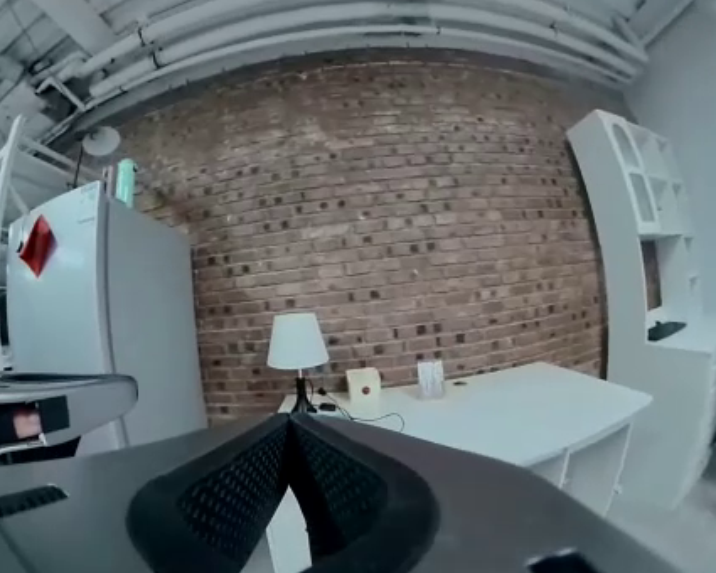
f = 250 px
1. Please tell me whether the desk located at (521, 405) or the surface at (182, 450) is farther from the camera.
The desk located at (521, 405).
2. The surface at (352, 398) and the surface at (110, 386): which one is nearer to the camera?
The surface at (110, 386).
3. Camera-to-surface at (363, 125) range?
103.5 cm.
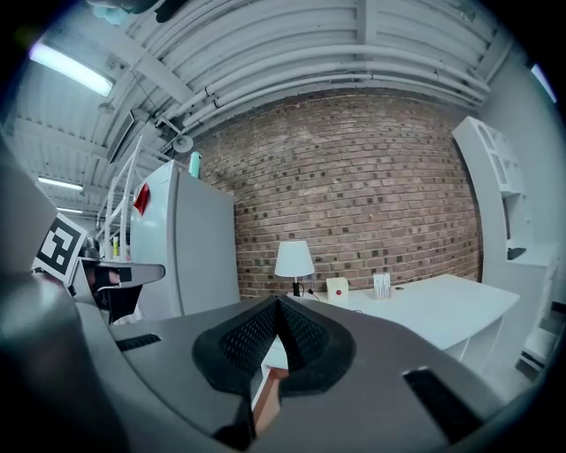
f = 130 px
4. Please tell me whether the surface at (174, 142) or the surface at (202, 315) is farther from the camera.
The surface at (174, 142).
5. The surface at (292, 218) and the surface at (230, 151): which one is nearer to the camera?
The surface at (292, 218).
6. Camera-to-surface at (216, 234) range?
72.1 cm.
